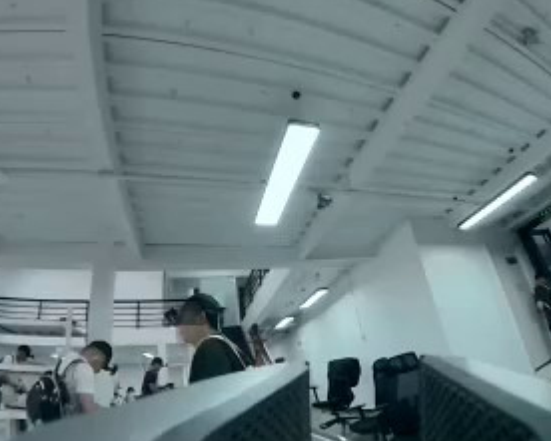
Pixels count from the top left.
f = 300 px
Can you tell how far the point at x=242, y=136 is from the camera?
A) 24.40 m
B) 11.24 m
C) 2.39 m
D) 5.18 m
C
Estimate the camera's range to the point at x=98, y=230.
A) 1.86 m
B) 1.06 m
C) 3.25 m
C
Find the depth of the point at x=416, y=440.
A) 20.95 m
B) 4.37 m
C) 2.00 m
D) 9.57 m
C
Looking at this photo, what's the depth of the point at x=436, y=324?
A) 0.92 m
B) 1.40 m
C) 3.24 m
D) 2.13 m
C
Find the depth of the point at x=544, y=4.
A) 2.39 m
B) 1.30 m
B
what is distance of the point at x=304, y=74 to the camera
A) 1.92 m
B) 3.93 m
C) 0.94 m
A
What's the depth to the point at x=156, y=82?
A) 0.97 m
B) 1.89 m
B
